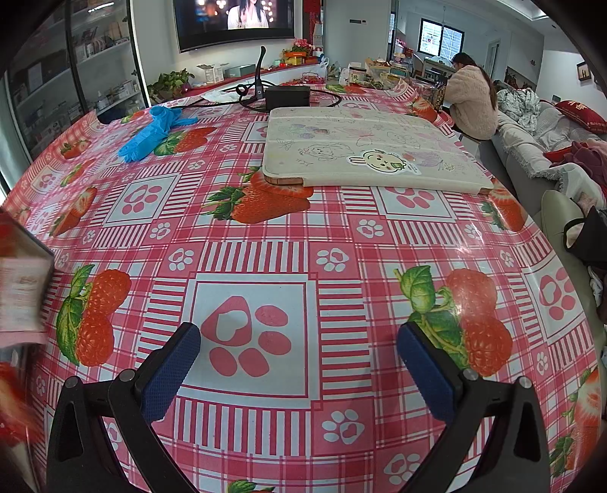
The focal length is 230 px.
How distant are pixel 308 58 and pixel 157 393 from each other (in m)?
3.672

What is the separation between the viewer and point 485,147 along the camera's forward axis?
1329mm

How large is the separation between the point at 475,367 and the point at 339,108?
35.5cm

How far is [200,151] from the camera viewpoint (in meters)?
0.242

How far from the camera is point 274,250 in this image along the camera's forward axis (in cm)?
15.3

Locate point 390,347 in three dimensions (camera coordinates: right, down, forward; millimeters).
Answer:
(50, 48, 114)

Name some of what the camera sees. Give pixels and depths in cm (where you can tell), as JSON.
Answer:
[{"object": "strawberry-patterned tabletop", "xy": [341, 243], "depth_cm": 15.6}, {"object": "black charger", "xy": [288, 97], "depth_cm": 28.5}, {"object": "cream tablet case", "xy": [364, 151], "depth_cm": 21.3}, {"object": "blurred red-and-white snack box", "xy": [23, 281]}]

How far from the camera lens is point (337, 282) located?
0.453ft

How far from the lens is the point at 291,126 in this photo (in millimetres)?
250

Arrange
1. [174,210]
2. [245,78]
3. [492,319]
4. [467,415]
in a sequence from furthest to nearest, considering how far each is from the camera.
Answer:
[245,78] → [174,210] → [492,319] → [467,415]

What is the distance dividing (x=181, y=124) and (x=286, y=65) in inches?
110.92

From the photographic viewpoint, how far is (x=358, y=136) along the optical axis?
9.23 inches

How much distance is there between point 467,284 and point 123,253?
0.874 ft

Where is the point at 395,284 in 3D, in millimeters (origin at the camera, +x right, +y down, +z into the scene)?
(61, 16, 137)

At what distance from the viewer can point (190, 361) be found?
0.098 meters

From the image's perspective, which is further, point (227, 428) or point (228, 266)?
point (228, 266)

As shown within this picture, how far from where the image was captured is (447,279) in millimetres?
137

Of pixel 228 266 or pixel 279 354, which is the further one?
pixel 228 266
